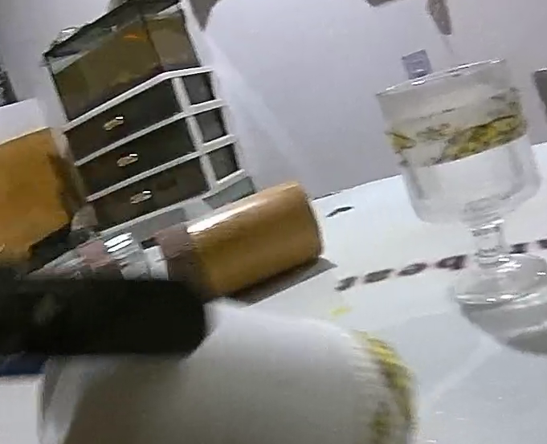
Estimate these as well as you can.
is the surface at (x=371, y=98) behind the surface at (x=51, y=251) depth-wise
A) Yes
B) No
B
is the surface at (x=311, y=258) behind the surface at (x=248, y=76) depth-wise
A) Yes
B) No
B
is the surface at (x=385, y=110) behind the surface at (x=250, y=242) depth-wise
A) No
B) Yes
A
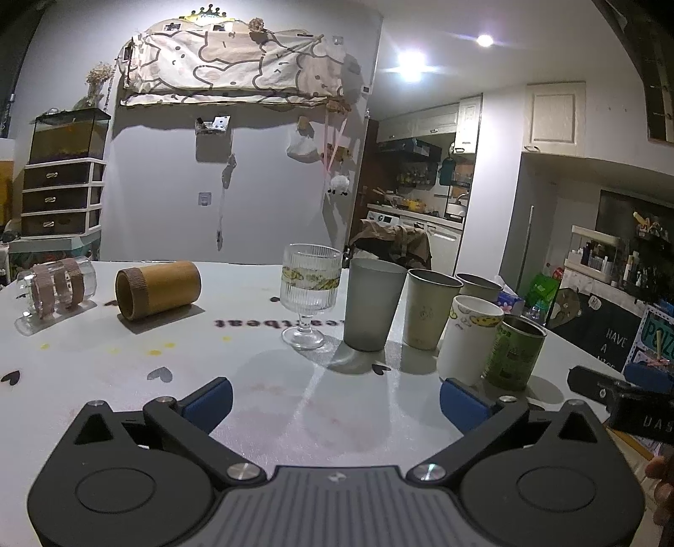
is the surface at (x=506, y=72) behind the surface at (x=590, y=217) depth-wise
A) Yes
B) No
B
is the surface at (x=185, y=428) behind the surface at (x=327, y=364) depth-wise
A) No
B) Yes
A
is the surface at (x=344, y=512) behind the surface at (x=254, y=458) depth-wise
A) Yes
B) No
B
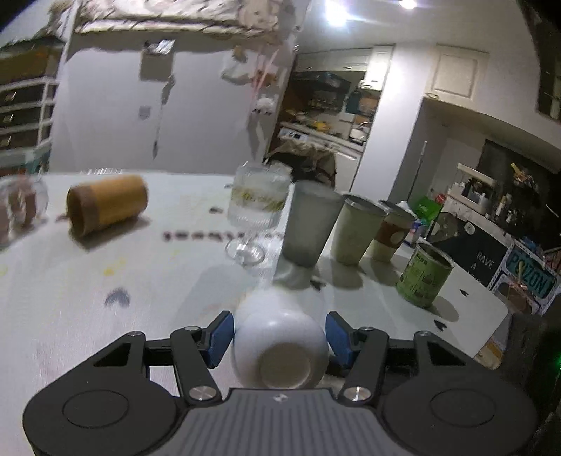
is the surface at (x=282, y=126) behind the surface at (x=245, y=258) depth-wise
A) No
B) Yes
B
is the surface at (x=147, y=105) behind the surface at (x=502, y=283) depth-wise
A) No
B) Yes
A
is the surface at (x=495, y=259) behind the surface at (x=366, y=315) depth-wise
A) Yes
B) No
A
